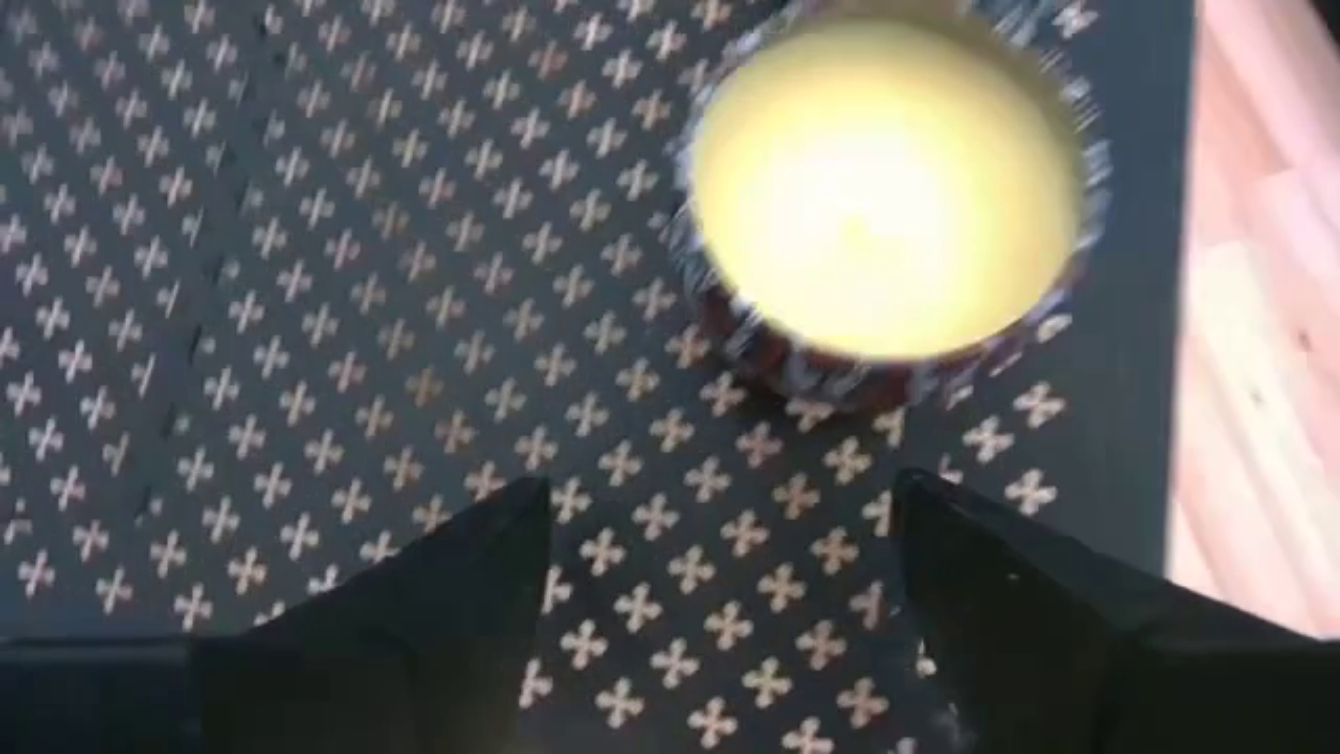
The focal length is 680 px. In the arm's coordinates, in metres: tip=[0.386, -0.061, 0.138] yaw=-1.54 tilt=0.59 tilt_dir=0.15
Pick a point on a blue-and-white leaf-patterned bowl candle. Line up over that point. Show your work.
Blue-and-white leaf-patterned bowl candle: at (886, 227)
Where the gripper would land: (728, 501)
Error right in the image ≈ 0.023 m
Error up in the image ≈ 0.036 m
Image right, in the arm's axes = (cos(yaw), sin(yaw)) = (cos(-1.54), sin(-1.54)) = (0.031, -1.000)
Image up, in the arm's axes = (-sin(yaw), cos(yaw)) = (1.000, 0.031)
Move = error right × image right + error up × image up = 0.023 × (0.031, -1.000) + 0.036 × (1.000, 0.031) = (0.037, -0.022) m
Target = tip + move = (0.386, -0.061) + (0.037, -0.022) = (0.423, -0.083) m
Length of the move = √(0.037² + (-0.022)²) = 0.043 m
Lined up already (within 0.02 m)? 0.043 ≥ 0.02, so no
